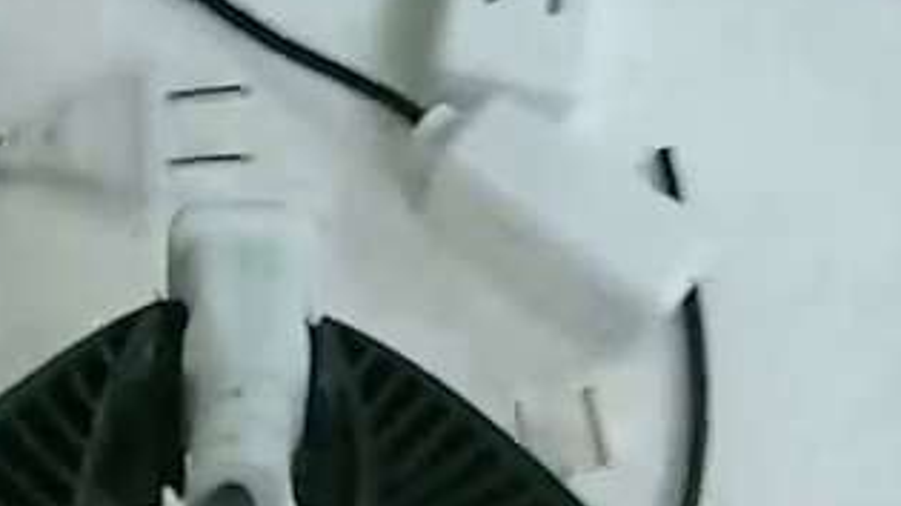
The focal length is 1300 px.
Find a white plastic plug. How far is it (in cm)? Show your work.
Pixel: (556, 218)
Edges: (422, 127), (676, 302)
Size in pixels = √((676 − 422)² + (302 − 127)²) = 308 px
Physical size ≈ 5.6 cm
Distance = focal length × physical size ÷ size in pixels = 1300 × 5.6 ÷ 308 = 23.6 cm
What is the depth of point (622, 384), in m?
0.24
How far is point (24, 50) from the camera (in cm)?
26.6
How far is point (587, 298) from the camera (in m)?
0.24
